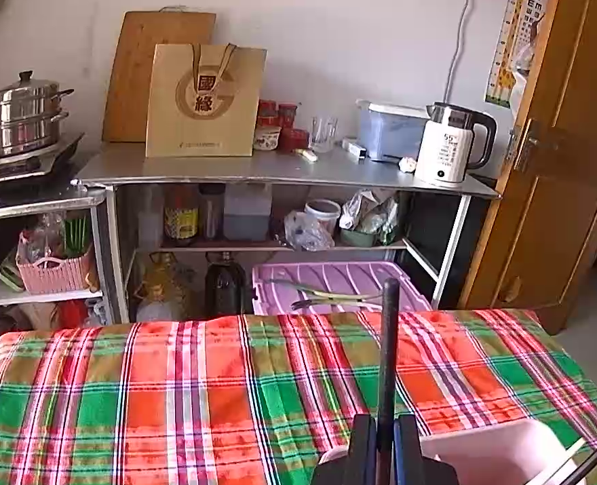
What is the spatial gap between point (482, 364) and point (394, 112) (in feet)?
3.195

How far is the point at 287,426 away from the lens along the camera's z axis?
0.363 meters

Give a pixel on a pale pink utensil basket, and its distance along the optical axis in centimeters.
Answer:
[494,462], 21.4 centimeters

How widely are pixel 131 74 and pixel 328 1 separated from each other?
2.227 feet

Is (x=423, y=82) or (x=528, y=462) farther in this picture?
(x=423, y=82)

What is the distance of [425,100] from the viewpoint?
1.491 metres

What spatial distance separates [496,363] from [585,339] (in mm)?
1834

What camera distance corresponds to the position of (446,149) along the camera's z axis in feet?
3.632

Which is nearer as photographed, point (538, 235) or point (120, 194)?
point (120, 194)

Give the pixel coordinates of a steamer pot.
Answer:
(26,116)

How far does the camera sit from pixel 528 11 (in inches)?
53.83

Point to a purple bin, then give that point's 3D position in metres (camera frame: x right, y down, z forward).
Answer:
(338, 285), at (0.130, 0.141, 1.343)

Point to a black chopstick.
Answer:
(389, 346)

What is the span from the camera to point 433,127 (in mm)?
1118

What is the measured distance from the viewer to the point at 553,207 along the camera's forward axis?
4.350 feet

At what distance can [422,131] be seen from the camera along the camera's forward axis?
127.9cm

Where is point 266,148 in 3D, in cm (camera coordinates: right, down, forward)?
(-10.5, -29.4, 129.0)

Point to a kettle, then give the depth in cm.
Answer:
(454, 143), 109.4 cm

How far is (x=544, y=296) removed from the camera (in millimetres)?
1569

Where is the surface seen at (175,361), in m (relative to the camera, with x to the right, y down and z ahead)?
(-0.137, 0.122, 0.428)

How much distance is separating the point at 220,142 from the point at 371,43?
25.86 inches

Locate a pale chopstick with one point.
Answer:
(541,480)

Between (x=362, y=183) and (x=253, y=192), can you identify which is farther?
(x=253, y=192)
